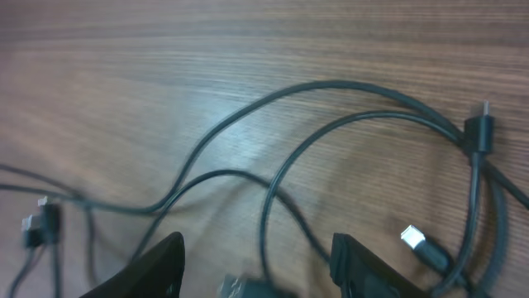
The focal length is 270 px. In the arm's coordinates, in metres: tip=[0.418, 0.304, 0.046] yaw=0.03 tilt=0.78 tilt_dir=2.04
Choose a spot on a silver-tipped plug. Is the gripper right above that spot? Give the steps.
Silver-tipped plug: pixel (417, 241)
Where the gripper would land: (302, 237)
Error right in the picture ≈ 0.055 m
Error up in the picture ≈ 0.000 m
Picture right, in the arm's axes = (cos(yaw), sin(yaw)) = (cos(0.03), sin(0.03)) = (1.000, 0.030)
Picture up, in the arm's axes = (-sin(yaw), cos(yaw)) = (-0.030, 1.000)
Move = error right × picture right + error up × picture up = 0.055 × (1.000, 0.030) + 0.000 × (-0.030, 1.000) = (0.055, 0.002) m
Target = tip + move = (0.418, 0.304) + (0.055, 0.002) = (0.473, 0.306) m
Length of the move = √(0.055² + 0.002²) = 0.055 m
Lined up (within 0.02 m)? 0.055 ≥ 0.02, so no
